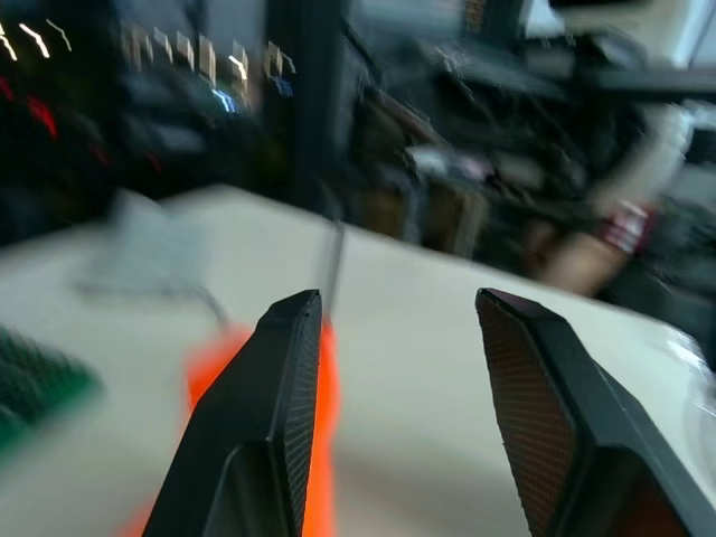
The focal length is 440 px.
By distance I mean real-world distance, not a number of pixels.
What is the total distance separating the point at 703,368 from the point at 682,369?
0.098ft

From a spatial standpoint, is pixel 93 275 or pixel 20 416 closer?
pixel 20 416

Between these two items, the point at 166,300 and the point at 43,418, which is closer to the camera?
the point at 43,418

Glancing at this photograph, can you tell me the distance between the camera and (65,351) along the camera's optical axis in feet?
1.227

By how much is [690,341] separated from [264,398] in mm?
679

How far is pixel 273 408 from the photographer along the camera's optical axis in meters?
0.061

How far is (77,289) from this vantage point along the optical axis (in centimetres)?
46.0

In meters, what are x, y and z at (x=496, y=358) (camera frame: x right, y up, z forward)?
(0.029, -0.019, 0.091)

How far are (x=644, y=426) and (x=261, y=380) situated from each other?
55 millimetres

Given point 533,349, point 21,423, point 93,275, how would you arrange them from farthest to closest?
point 93,275, point 21,423, point 533,349

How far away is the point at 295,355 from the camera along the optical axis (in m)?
0.069

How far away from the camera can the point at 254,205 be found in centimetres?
80.6

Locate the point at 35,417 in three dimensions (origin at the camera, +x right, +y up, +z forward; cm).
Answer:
(-22.6, -10.7, 30.8)

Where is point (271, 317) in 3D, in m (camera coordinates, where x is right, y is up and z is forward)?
(-0.015, -0.009, 0.081)

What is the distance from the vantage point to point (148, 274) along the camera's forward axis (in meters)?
0.482

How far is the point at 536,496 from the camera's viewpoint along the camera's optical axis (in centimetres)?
6.8

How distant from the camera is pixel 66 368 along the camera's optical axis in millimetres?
346

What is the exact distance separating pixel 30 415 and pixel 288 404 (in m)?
0.342

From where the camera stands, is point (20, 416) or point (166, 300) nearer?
point (20, 416)

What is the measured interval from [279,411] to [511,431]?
1.70 inches

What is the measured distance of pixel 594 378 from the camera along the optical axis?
0.211 ft

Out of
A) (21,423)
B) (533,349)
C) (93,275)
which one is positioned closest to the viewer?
(533,349)
